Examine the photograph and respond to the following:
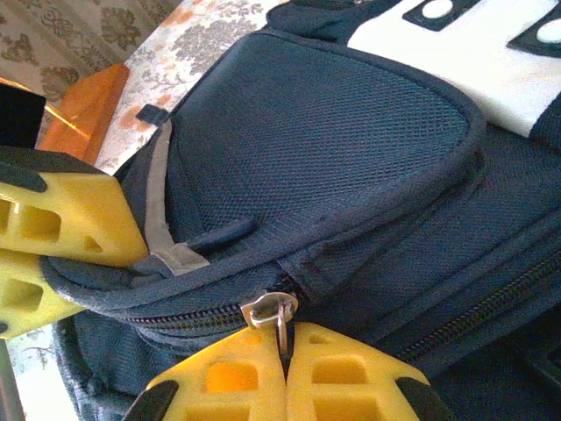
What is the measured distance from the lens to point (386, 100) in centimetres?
12.6

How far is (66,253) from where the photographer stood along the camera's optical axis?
108 mm

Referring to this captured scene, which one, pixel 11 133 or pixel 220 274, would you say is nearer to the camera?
pixel 220 274

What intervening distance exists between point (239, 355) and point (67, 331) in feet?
0.301

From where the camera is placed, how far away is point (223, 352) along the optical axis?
0.074m

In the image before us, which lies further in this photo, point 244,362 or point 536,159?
point 536,159

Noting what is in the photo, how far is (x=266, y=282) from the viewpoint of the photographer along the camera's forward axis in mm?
87

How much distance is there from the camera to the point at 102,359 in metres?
0.121

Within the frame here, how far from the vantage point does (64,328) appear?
0.128m

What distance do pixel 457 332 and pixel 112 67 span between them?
1.944 ft

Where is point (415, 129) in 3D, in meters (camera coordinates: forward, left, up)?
(0.113, -0.044, 0.027)

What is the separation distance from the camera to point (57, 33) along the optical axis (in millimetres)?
541

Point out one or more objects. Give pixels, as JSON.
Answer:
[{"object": "backpack", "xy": [333, 149]}]

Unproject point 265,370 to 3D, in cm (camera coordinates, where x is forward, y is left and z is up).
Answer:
(6.6, 0.3, -3.1)

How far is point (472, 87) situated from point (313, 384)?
121mm

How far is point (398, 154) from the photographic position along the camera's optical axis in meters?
0.110

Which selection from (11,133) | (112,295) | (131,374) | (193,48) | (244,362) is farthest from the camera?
(193,48)

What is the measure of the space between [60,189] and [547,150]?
15.3cm
